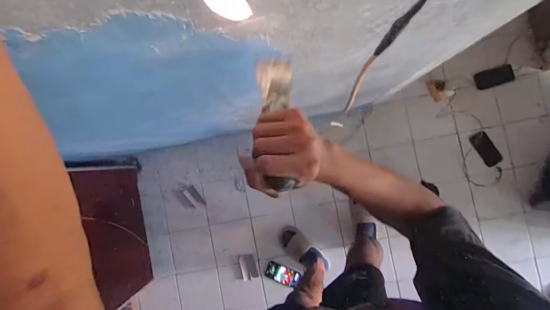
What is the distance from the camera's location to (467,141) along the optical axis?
1417 millimetres

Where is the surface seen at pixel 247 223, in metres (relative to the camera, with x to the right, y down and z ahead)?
(-0.138, 0.342, 1.506)

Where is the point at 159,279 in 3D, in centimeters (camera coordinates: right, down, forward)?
(-58.7, 63.2, 152.8)

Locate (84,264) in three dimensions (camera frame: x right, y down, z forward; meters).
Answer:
(-0.135, 0.077, 0.212)

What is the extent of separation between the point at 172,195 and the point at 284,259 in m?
0.649

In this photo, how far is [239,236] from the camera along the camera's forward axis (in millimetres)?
1498

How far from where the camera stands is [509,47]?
138.7 cm

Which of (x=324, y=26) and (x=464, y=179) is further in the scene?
(x=464, y=179)

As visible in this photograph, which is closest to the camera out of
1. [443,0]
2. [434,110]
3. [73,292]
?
[73,292]

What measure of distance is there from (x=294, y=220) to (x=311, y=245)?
14.5 cm

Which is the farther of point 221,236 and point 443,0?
point 221,236

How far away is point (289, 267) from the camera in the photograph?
148.0cm

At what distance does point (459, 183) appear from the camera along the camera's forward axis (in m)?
1.429

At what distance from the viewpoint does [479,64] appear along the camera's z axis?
145.2 centimetres

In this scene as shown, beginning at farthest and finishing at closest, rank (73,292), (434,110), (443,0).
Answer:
(434,110) > (443,0) > (73,292)

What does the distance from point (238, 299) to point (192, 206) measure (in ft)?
1.712

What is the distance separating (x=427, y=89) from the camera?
4.536 ft

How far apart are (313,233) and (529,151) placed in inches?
45.11

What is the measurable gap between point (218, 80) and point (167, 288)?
1203mm

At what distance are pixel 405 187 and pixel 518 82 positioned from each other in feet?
4.855

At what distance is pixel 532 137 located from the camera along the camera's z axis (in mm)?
1485

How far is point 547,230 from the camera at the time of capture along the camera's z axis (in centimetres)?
151.1

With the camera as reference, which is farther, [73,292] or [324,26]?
[324,26]
